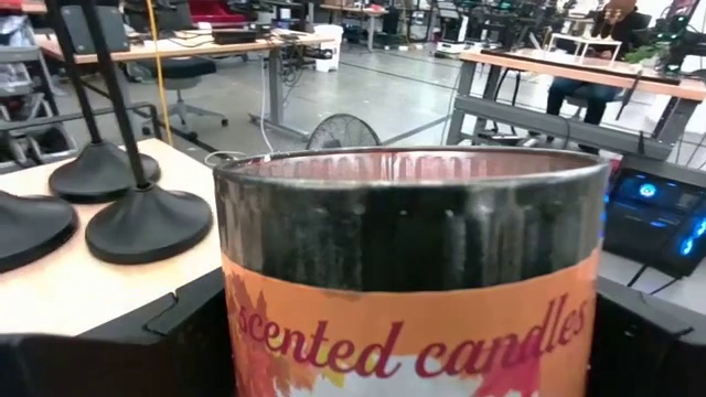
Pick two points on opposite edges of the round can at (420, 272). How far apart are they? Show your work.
Physical span ≈ 6.8 cm
Edge pixels: (224, 272), (596, 272)
Span in pixels = 596 - 224 = 372 px
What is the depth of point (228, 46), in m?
2.211
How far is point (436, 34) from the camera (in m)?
5.995
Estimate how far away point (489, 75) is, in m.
2.622
